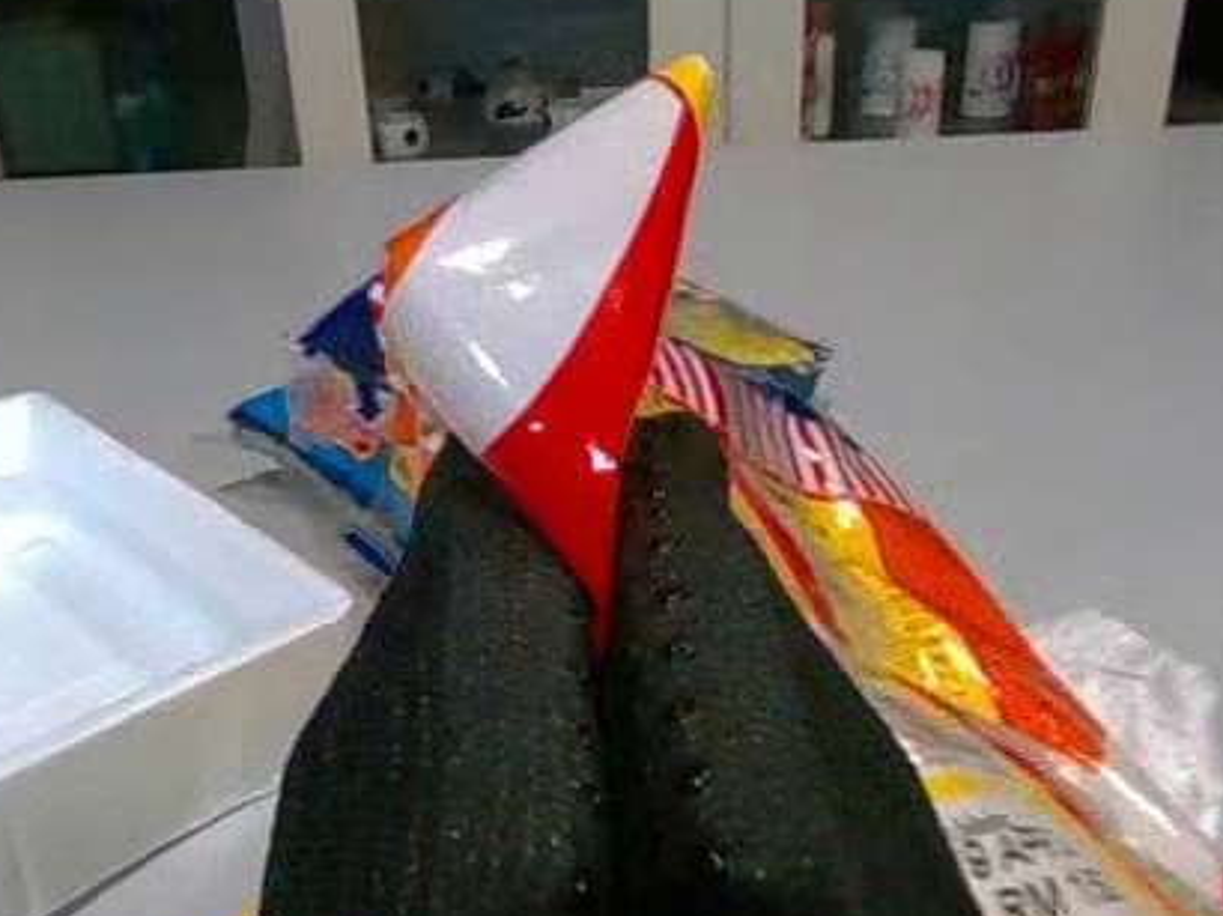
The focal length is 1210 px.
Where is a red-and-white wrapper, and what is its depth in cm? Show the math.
Location: (559, 311)
Endpoints: (385, 272), (659, 331)
Size in pixels = sqrt((659 - 385)^2 + (331 - 272)^2) = 280 px
Real size: about 1.9 cm
Depth = focal length * real size / size in pixels = 1210 * 1.9 / 280 = 8.2 cm
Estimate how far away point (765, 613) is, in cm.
6.8
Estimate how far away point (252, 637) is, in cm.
21.9
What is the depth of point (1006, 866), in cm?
9.9
